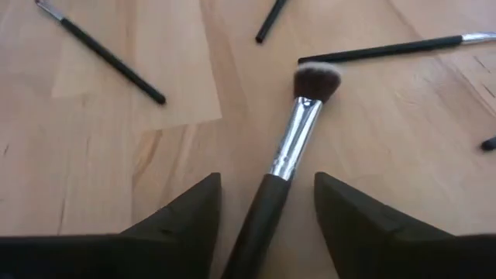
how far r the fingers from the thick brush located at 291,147 1.9cm
